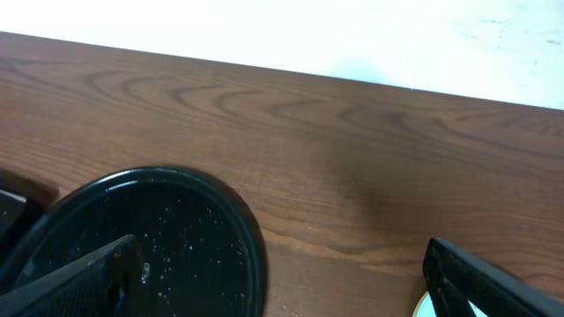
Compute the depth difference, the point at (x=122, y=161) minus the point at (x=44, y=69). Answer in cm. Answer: -12.0
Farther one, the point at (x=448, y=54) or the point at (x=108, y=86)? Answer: point at (x=108, y=86)
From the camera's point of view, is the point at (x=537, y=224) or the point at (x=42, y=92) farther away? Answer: point at (x=42, y=92)
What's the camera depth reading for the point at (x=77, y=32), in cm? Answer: 62.4
